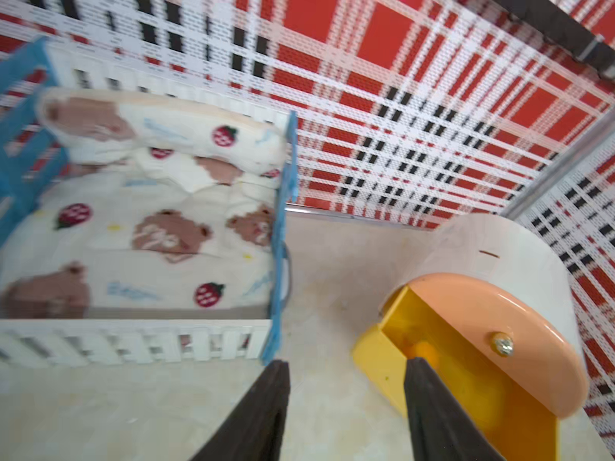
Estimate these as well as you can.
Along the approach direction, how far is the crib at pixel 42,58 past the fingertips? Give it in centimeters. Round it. About 27 cm
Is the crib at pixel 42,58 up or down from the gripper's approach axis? Up
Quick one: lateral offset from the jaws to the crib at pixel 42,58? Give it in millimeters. Left by 335 mm
